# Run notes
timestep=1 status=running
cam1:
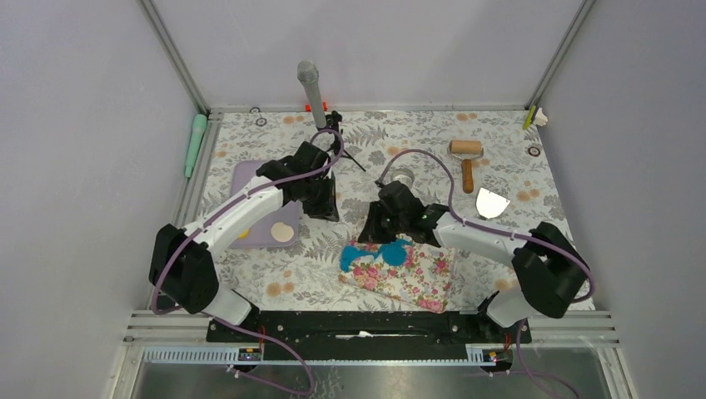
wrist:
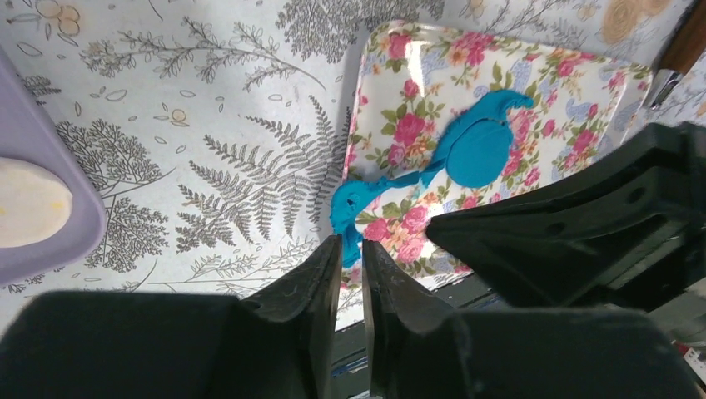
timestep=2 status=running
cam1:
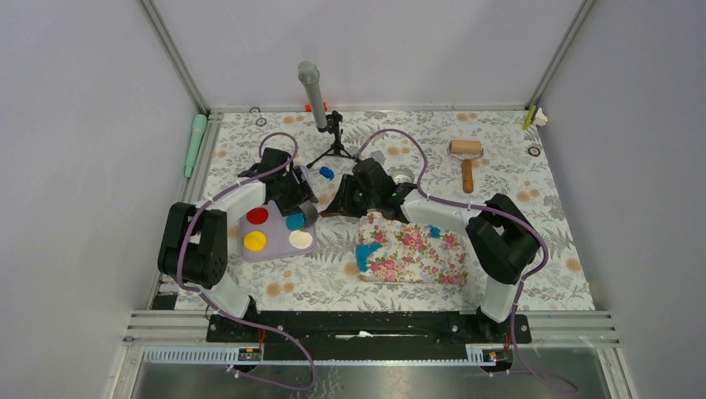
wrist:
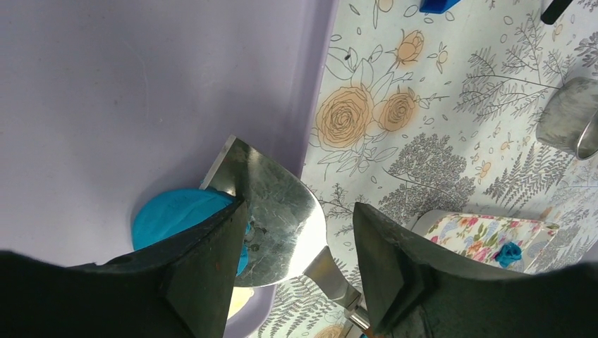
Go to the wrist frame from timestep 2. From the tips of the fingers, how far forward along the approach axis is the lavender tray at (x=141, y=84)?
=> approximately 0.025 m
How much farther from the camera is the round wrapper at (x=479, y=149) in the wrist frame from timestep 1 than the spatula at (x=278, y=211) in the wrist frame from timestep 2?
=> 0.150 m
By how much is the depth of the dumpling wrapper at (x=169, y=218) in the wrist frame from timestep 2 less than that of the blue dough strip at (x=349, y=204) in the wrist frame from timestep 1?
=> 0.122 m
